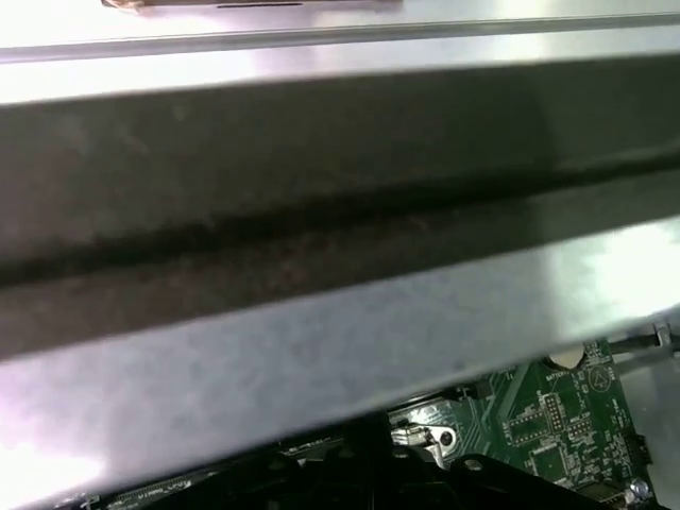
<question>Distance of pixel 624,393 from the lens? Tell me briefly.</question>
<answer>It's 0.203 meters away.</answer>
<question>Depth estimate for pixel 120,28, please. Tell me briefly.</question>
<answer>Somewhere near 0.190 meters.</answer>
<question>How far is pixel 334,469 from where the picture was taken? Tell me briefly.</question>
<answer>The camera is 0.094 meters from pixel 334,469.</answer>
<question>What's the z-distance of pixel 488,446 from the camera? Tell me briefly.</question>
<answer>Its depth is about 0.181 meters.</answer>
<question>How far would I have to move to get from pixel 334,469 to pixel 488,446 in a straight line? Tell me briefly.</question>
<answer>Around 0.115 meters, point to point.</answer>
